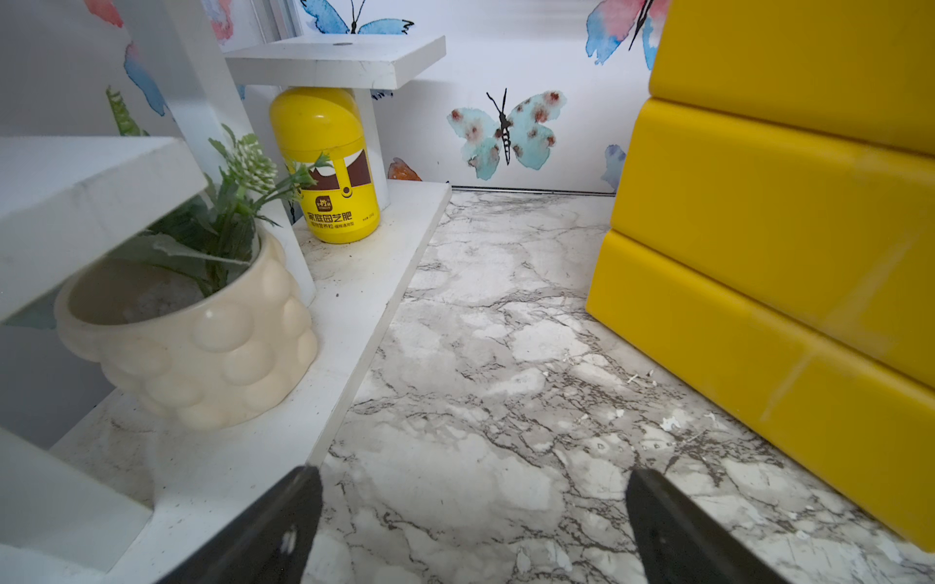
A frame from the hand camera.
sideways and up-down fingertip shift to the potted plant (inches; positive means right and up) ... [-5.1, +0.5]
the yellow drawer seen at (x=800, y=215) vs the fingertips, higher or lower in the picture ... higher
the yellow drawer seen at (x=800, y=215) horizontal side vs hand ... right
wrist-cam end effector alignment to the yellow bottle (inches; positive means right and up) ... [-4.9, +3.6]
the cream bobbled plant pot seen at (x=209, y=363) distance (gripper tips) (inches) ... 6.0
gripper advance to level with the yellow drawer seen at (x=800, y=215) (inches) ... 3.0
